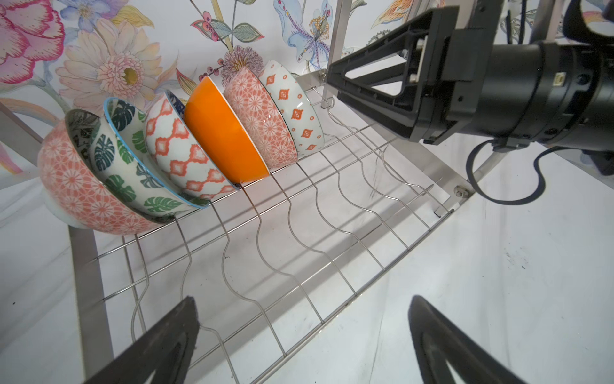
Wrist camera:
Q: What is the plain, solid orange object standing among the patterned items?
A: The solid orange object is a bowl.
Q: Report the point-to-point distance between the spot at pixel (248, 155) and the dish rack at (87, 283).
A: 16.3 cm
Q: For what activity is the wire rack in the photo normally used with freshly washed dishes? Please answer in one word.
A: Drying
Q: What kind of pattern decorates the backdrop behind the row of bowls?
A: The backdrop is decorated with a colourful floral pattern.
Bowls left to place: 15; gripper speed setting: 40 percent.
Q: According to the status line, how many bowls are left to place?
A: 15 bowls
